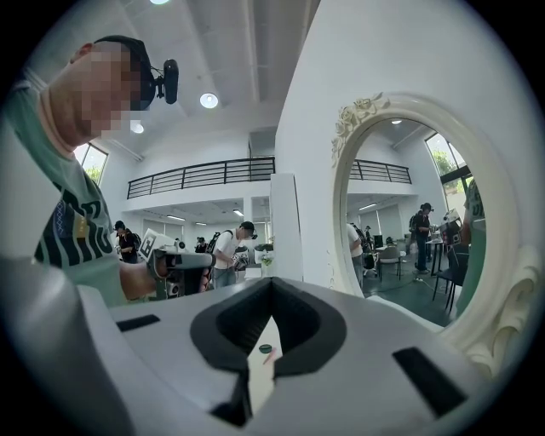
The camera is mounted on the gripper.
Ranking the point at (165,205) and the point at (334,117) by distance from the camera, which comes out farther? The point at (165,205).
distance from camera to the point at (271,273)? ~1.51 m.
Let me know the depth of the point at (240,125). ~3.57 m.
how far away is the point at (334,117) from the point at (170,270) ~0.66 m.
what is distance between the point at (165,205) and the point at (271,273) ~4.16 m.
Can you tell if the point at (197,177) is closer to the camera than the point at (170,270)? No.
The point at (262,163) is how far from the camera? ~3.60 m.
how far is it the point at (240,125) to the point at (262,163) ~1.56 m.
